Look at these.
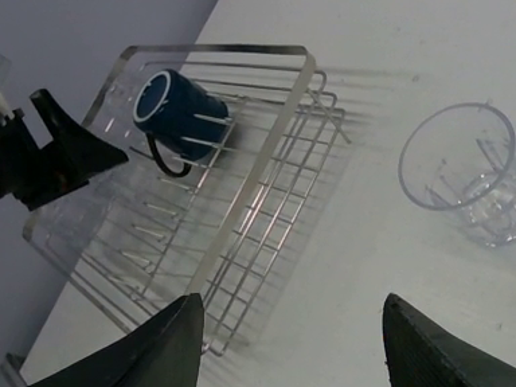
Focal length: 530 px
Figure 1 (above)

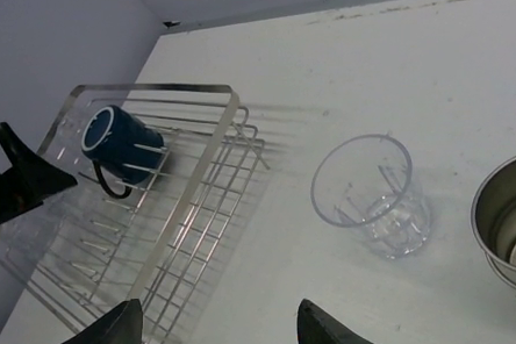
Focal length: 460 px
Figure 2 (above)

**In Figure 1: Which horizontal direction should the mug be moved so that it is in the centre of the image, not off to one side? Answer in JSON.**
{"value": "right"}

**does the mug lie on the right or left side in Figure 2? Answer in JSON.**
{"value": "left"}

